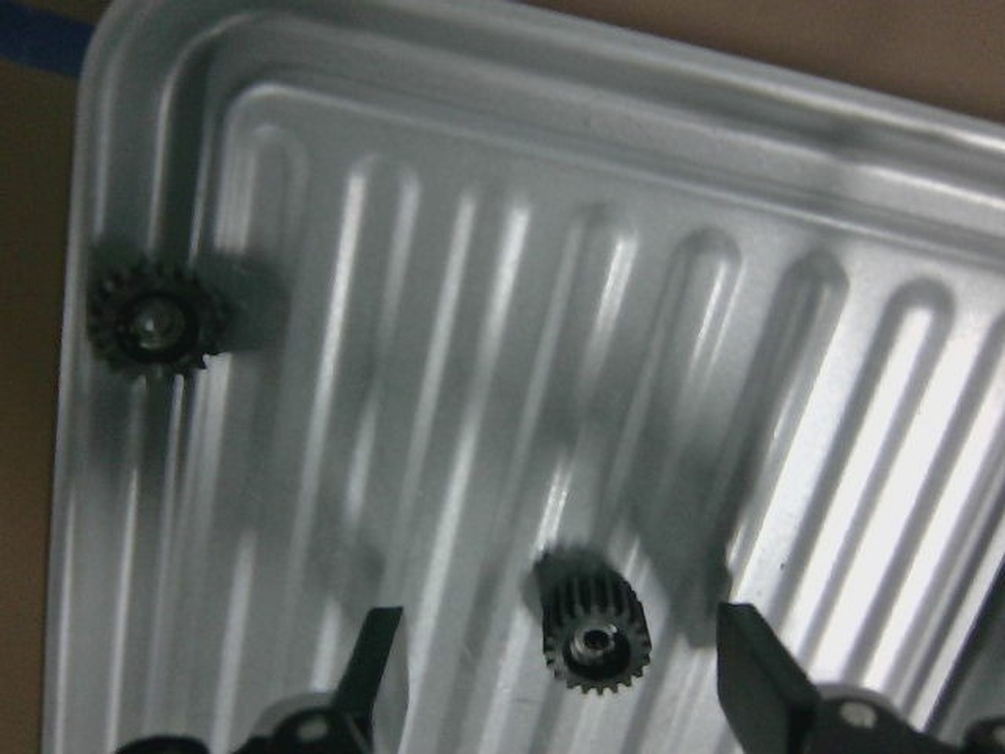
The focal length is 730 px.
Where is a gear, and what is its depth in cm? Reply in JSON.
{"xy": [154, 321], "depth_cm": 12.8}
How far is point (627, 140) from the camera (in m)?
0.130
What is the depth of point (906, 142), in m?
0.127
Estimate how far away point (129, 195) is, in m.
0.129
